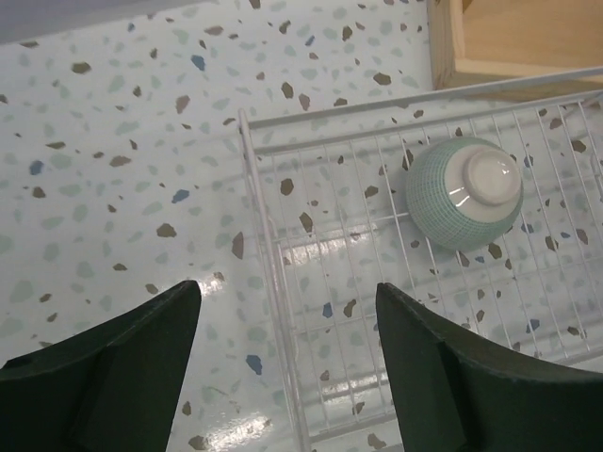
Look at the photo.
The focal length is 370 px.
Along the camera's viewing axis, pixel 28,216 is 36 cm out.
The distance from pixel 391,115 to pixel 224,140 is 19 cm.
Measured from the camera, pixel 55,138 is 37 cm away.
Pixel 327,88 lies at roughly 42 cm from the camera.
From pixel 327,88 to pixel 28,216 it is 34 cm.
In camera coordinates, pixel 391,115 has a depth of 42 cm.
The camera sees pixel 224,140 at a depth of 39 cm.
